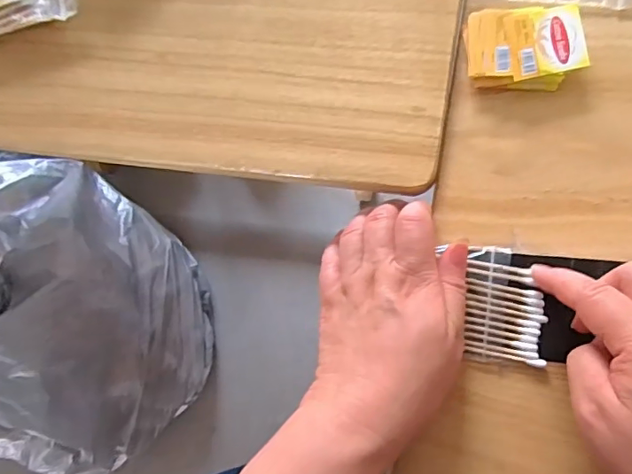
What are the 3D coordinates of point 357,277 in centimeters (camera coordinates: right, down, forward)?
(2.5, 2.3, 28.8)

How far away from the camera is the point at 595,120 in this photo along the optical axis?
0.286m

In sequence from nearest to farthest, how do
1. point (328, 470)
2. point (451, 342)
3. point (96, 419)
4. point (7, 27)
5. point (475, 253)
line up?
point (328, 470) → point (451, 342) → point (475, 253) → point (7, 27) → point (96, 419)

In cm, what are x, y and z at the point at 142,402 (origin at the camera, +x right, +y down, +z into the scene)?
(-25.6, 25.3, 80.8)

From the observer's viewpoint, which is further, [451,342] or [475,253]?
[475,253]

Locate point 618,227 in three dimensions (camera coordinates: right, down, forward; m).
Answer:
(0.173, -0.006, 0.274)

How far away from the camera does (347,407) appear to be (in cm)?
24.5

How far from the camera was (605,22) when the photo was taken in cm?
29.4

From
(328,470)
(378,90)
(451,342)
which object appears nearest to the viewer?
(328,470)

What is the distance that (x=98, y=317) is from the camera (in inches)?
29.78

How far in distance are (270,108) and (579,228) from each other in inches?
7.91

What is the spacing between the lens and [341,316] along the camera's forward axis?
282mm

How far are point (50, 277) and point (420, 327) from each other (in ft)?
1.941

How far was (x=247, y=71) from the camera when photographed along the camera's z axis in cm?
34.9

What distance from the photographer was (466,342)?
0.280 meters

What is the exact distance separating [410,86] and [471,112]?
0.129 feet

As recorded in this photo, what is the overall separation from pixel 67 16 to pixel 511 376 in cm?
36.2

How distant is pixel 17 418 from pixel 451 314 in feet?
2.121

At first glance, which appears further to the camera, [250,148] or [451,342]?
[250,148]

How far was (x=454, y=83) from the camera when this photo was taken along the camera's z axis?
1.026ft

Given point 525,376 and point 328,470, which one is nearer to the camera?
point 328,470

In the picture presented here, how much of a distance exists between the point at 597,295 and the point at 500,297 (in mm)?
62

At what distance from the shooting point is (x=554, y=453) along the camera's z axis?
0.263m
